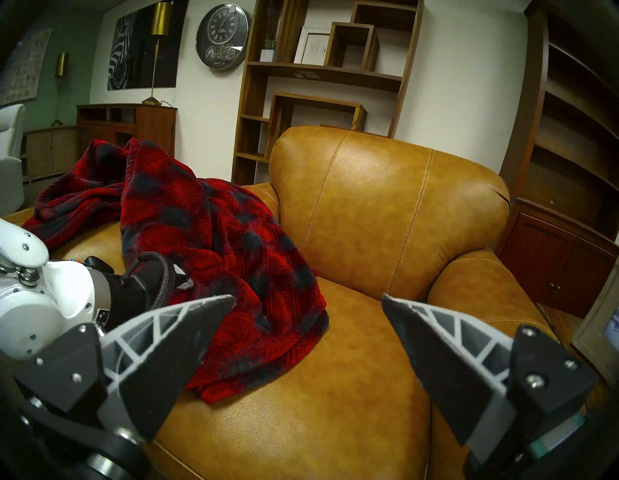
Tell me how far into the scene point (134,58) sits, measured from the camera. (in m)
2.20 meters

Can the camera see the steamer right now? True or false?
false

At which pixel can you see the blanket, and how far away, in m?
(202,228), 0.46 meters

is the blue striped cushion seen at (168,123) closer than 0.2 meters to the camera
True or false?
There isn't a blue striped cushion in this view.

